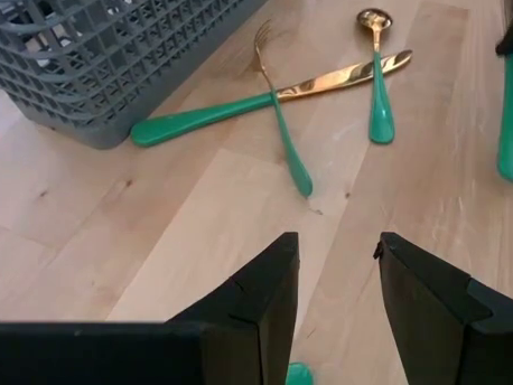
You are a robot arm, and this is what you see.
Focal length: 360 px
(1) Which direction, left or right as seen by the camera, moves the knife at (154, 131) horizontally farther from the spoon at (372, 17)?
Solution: left
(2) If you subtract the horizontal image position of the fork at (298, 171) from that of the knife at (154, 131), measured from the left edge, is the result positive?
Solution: no
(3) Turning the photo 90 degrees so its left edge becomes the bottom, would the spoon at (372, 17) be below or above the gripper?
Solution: above
